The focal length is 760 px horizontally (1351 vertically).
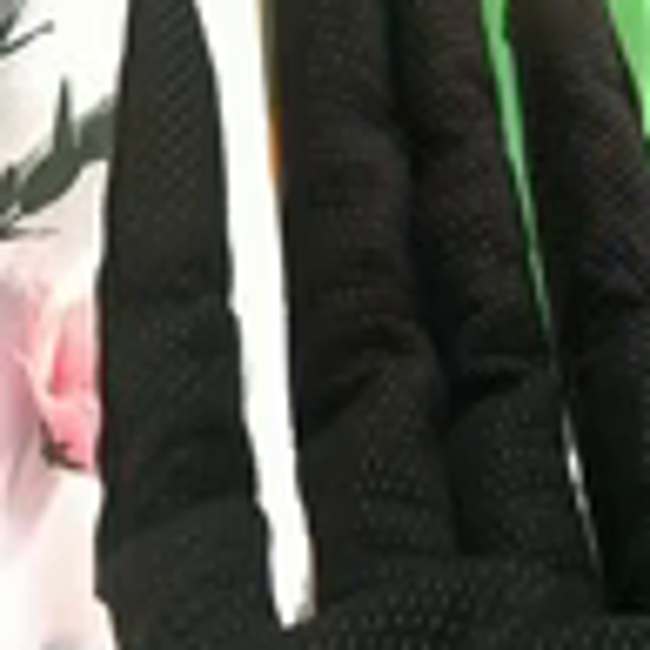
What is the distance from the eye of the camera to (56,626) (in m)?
0.261

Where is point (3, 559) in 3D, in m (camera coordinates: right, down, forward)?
(-0.087, 0.035, 0.239)

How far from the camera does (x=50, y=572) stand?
0.843ft

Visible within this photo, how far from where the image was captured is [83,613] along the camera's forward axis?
27.3 cm

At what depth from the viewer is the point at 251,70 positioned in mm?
430

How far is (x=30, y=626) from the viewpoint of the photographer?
249mm

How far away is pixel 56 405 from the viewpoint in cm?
23.3

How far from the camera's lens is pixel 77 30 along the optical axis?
0.273 metres

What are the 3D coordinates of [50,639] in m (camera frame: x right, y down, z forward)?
(-0.080, 0.052, 0.257)

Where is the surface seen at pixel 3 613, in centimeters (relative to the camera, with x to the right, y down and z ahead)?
(-8.7, 4.4, 23.9)

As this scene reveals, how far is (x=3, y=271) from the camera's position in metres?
0.238

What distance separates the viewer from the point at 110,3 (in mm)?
292
